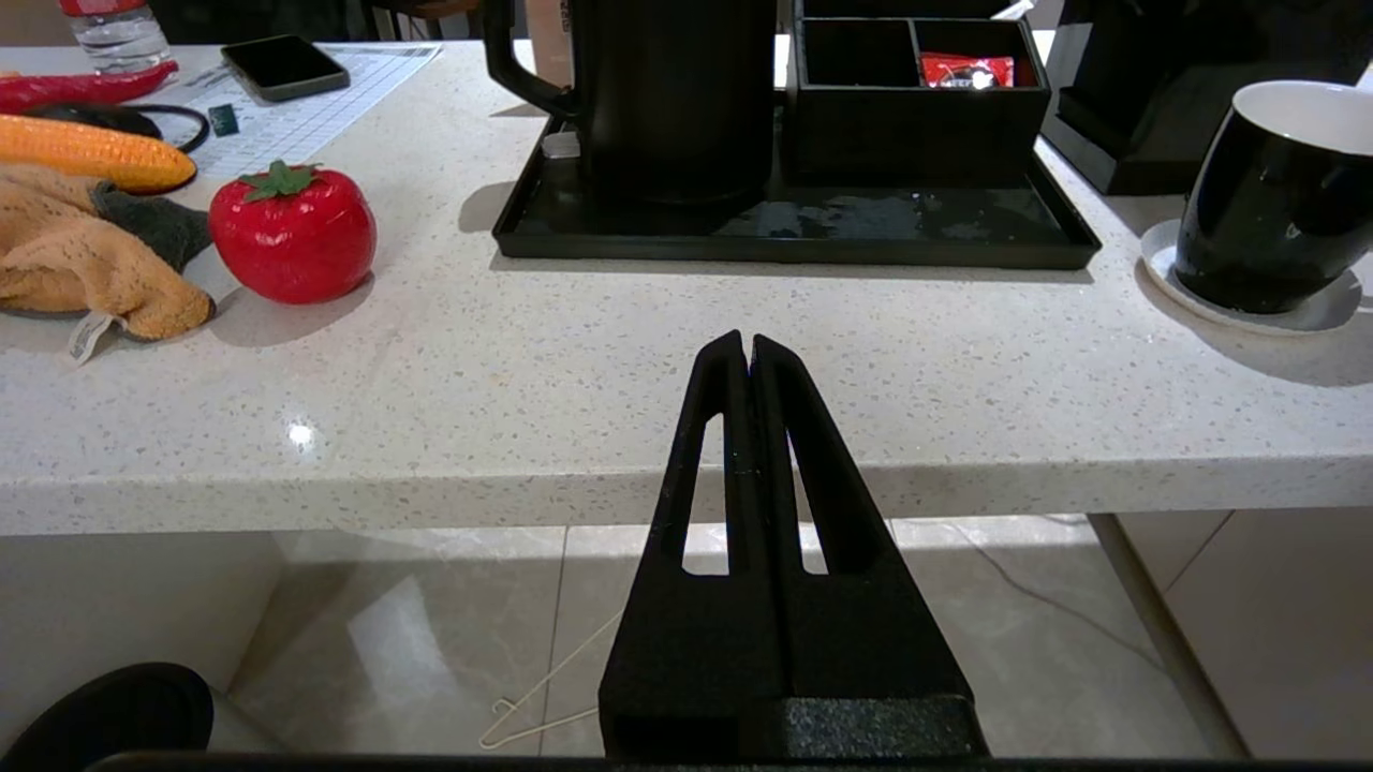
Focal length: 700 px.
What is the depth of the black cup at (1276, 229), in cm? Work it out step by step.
True span ≈ 12.3 cm
Edges: (1269, 313), (1290, 80)
Span in pixels = √((1290 − 1269)² + (313 − 80)²) = 234 px
Depth = focal length × true span ÷ span in pixels = 700 × 12.3 ÷ 234 = 36.8 cm
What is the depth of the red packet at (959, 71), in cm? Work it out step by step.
True span ≈ 6.2 cm
Edges: (924, 70), (1013, 74)
Span in pixels = √((1013 − 924)² + (74 − 70)²) = 89 px
Depth = focal length × true span ÷ span in pixels = 700 × 6.2 ÷ 89 = 48.8 cm
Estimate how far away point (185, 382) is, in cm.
35.4
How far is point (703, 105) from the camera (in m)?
0.427
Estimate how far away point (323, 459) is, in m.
0.317
